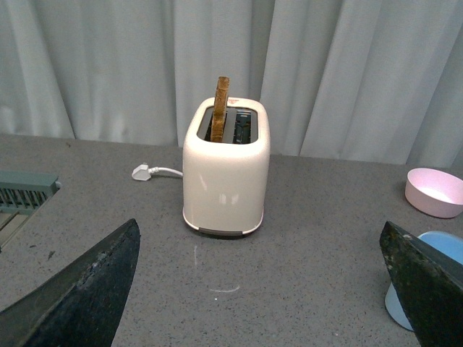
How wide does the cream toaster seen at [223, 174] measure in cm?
12.1 cm
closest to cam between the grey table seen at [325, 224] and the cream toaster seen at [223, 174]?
The cream toaster
